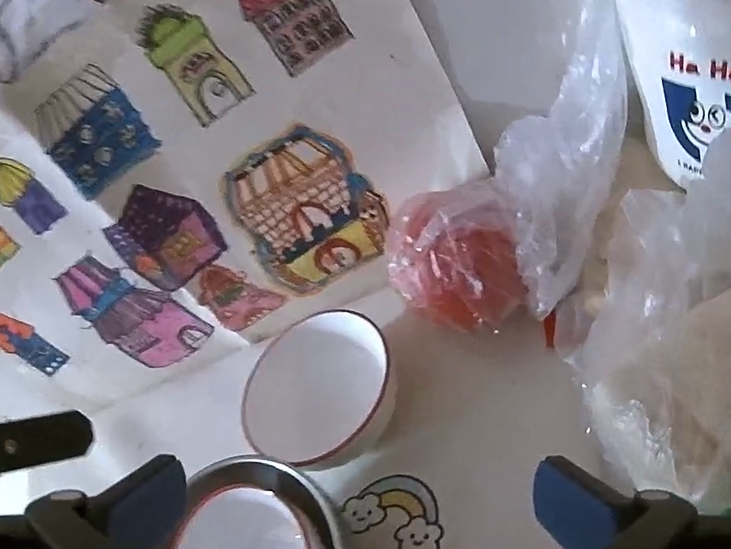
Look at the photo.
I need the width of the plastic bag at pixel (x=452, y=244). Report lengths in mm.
Roughly 59 mm
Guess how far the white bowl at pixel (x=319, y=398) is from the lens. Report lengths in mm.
Roughly 329 mm
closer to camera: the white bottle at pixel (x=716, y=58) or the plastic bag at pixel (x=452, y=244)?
The white bottle
